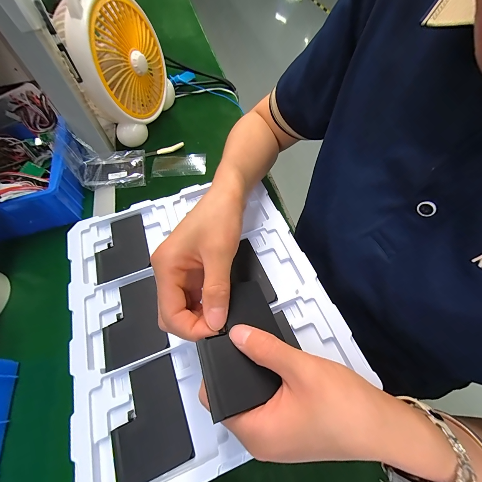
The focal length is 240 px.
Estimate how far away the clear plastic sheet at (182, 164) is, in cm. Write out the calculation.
Opposite edges: (151, 167), (206, 163)
Physical size ~ 11.2 cm
Apparent size = sqrt((206 - 151)**2 + (167 - 163)**2) = 55 px
Depth = focal length * physical size / apparent size = 240 * 11.2 / 55 = 48.9 cm
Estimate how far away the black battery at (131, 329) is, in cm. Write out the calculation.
Opposite edges: (121, 287), (139, 360)
Physical size ~ 8.6 cm
Apparent size = sqrt((139 - 121)**2 + (360 - 287)**2) = 75 px
Depth = focal length * physical size / apparent size = 240 * 8.6 / 75 = 27.5 cm
